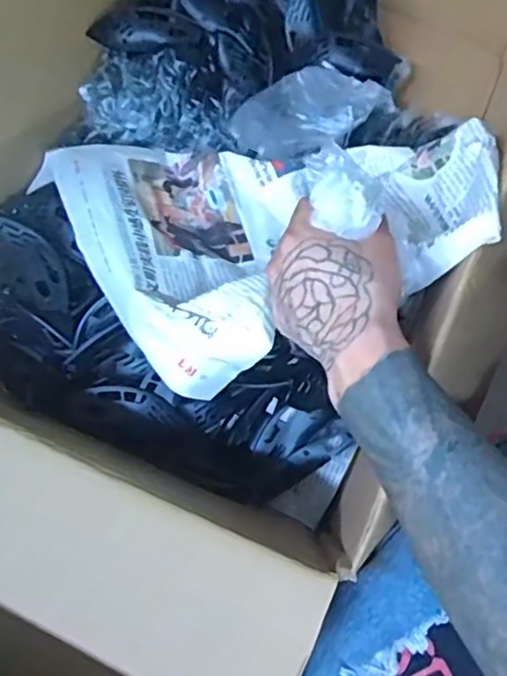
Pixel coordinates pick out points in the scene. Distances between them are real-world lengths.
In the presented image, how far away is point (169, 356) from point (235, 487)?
0.121 meters

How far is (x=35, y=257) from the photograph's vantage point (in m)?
0.513

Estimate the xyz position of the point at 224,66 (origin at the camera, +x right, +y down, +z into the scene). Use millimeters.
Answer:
(-27, -251, 586)

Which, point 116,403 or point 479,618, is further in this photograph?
point 116,403

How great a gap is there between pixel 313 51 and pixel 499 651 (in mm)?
507

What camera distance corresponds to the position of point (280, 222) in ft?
1.687

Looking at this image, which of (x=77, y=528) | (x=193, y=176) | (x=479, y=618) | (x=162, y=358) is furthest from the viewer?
(x=193, y=176)

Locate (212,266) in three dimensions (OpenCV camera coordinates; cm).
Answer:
(-3.2, -5.5, 48.4)

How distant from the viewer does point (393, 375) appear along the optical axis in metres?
0.328

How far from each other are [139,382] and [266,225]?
16.3 centimetres

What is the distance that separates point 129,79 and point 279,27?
0.147 metres

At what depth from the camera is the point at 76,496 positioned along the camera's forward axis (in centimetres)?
41.4

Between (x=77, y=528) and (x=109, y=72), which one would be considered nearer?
(x=77, y=528)

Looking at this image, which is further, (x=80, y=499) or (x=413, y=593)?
(x=80, y=499)

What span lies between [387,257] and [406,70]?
0.306 metres

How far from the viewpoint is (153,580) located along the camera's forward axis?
387 mm

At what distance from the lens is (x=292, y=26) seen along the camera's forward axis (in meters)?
0.581

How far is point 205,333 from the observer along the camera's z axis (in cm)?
41.8

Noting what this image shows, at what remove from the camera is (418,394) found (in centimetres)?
32.2

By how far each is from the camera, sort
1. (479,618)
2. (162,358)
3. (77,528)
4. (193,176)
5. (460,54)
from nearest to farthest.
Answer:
(479,618), (77,528), (162,358), (193,176), (460,54)

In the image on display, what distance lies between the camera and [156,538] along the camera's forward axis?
1.359 feet

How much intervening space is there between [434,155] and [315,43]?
0.195 meters

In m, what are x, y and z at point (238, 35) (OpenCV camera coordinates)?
(-0.014, -0.279, 0.585)
